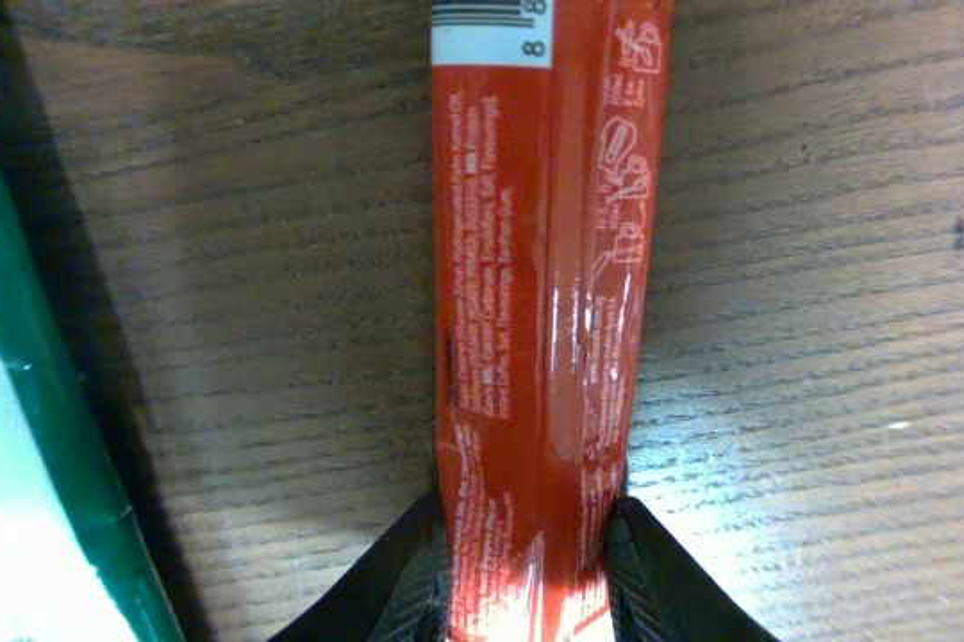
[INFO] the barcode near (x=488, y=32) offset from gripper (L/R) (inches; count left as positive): 0.1
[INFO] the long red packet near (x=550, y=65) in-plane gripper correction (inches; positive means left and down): -0.2, -2.7
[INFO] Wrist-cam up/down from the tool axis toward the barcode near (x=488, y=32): up
